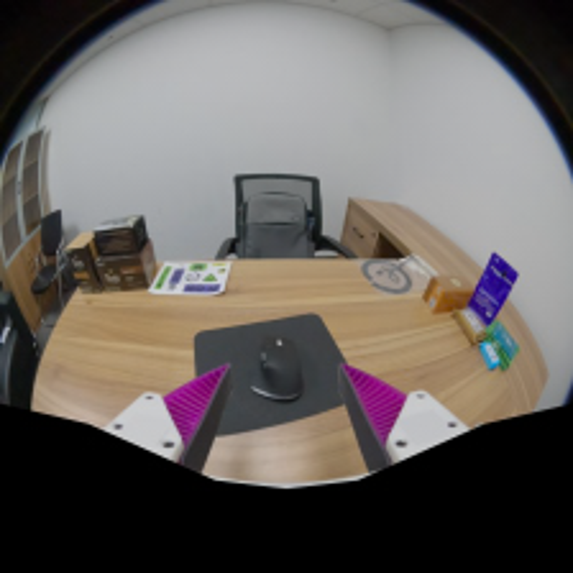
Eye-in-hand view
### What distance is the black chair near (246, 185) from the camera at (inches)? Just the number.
38.5

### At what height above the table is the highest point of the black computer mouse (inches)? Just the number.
1.1

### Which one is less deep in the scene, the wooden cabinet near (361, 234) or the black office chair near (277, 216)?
black office chair

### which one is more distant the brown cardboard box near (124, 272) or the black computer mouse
brown cardboard box

